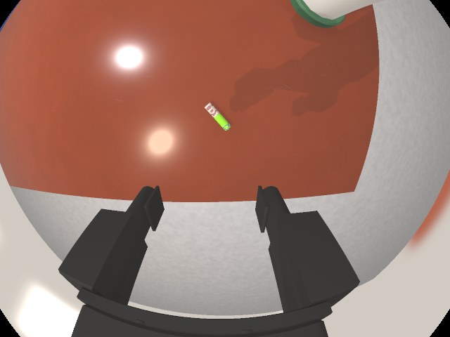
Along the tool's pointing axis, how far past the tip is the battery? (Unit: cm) Something like 12.5 centimetres.
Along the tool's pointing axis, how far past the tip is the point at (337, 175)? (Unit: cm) Something like 13.5 centimetres.
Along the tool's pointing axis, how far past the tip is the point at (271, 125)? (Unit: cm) Something like 13.5 centimetres.
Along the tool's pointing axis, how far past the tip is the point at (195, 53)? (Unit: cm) Something like 13.2 centimetres.
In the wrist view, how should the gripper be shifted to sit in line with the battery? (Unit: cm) Go 0.5 centimetres to the right and 4.0 centimetres up.
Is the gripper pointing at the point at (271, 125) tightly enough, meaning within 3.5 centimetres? Nope.
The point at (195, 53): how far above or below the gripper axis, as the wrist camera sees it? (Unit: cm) Roughly 12.9 centimetres up.
